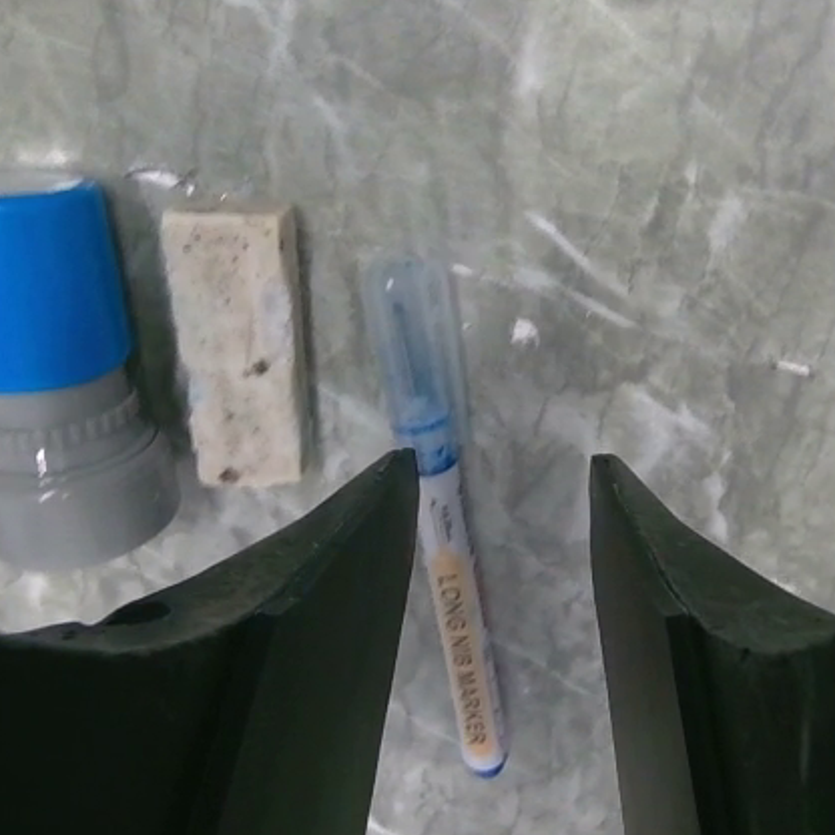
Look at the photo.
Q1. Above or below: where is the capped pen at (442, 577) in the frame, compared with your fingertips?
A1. below

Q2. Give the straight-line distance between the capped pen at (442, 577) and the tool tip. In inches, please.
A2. 1.3 in

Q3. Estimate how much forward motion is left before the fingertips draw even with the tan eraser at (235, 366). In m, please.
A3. 0.010 m

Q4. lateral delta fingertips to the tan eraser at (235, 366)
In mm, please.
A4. left: 47 mm

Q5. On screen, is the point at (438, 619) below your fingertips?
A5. yes

